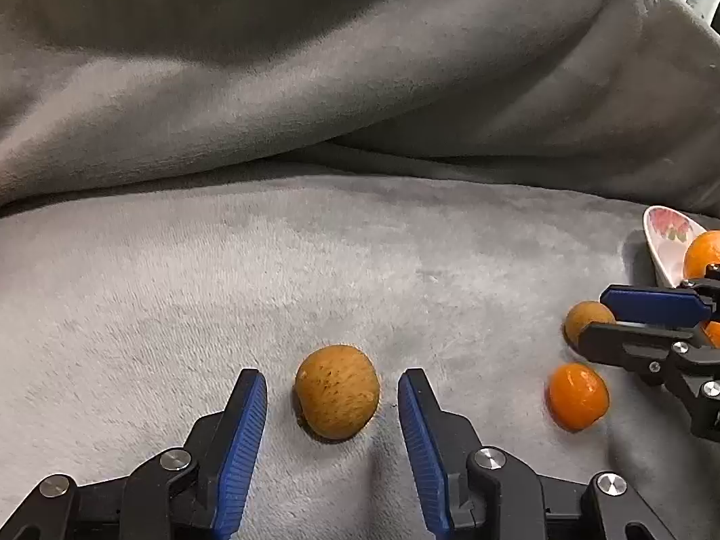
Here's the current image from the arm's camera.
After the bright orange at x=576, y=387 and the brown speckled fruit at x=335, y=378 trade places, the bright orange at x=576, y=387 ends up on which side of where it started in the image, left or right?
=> left
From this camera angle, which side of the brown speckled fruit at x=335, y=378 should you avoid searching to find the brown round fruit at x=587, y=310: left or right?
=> left
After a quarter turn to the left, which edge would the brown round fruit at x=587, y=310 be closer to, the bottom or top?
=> top
